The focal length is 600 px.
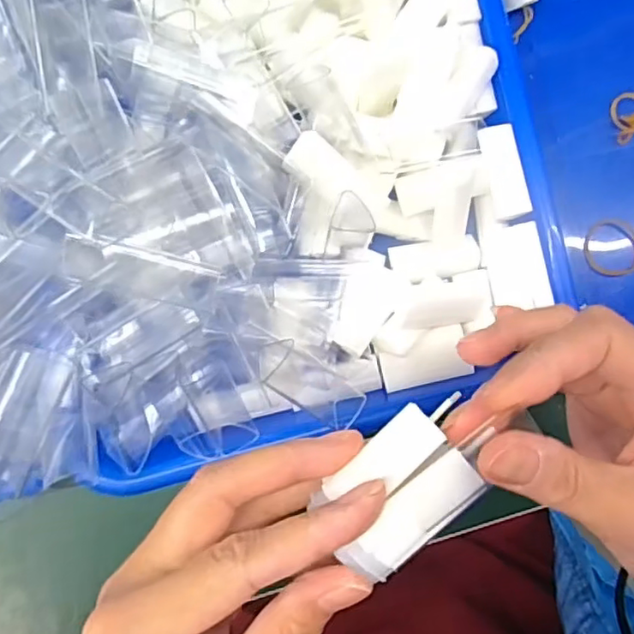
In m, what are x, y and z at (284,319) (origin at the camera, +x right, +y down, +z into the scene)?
(-0.013, 0.001, 0.290)

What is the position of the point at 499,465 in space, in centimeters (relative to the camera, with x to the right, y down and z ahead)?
(5.9, 4.8, 18.5)

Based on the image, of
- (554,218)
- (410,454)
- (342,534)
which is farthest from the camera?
(554,218)

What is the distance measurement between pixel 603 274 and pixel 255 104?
7.71 inches

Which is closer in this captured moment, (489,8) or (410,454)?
(410,454)

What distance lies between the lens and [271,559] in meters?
0.19

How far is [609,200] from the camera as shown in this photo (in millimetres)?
299

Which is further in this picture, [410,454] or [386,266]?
[386,266]

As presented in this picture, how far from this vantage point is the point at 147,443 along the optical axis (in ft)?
0.91

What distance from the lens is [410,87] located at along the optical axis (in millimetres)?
274

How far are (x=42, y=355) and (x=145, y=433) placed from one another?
5.3cm

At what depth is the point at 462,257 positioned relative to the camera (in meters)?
0.30

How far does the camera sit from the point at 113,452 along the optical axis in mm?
271

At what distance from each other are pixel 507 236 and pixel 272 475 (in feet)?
0.55

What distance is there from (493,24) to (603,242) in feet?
0.41

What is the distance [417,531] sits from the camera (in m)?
0.21

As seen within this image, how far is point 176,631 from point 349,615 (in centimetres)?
21.1

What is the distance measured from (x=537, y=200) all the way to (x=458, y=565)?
264 millimetres

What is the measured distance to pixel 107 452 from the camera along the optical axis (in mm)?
270

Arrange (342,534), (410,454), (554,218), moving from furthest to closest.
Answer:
(554,218), (410,454), (342,534)

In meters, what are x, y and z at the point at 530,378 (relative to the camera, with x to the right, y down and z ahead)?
(0.072, 0.021, 0.192)

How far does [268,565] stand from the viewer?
0.19m
